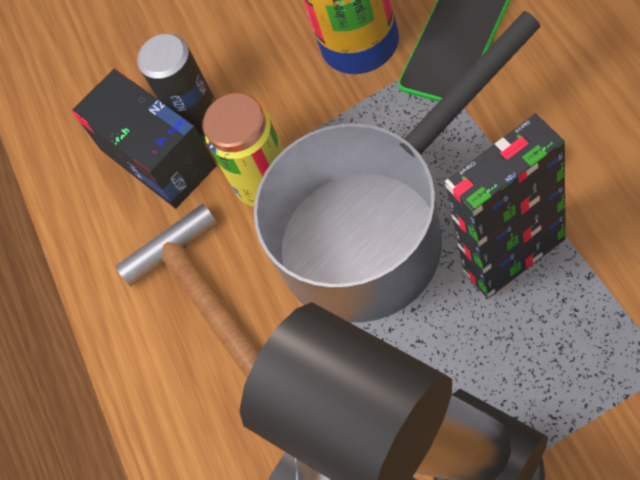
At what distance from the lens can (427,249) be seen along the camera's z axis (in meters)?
1.025

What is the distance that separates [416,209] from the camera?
1.113m

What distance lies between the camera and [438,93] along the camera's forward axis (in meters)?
1.162

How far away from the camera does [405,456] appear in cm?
53.7

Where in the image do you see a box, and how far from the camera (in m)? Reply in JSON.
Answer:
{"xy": [510, 205], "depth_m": 0.933}

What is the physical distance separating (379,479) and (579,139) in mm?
679

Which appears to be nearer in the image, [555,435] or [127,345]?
[555,435]

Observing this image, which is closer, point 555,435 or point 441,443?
point 441,443

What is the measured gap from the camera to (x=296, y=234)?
1128 millimetres

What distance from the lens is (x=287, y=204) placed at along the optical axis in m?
1.120

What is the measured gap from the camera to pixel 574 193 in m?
1.092

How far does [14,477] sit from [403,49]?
1047 mm

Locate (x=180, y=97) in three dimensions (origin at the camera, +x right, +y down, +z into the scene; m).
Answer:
(-0.141, -0.144, 1.123)

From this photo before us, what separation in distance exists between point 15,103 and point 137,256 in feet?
0.930

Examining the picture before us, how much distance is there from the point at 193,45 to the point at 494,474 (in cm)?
64.2

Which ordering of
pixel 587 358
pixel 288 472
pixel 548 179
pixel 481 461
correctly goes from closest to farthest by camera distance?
pixel 288 472 < pixel 481 461 < pixel 548 179 < pixel 587 358

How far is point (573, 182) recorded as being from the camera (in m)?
1.097

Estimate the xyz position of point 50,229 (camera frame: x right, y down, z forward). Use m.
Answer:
(-0.290, -0.011, 1.196)
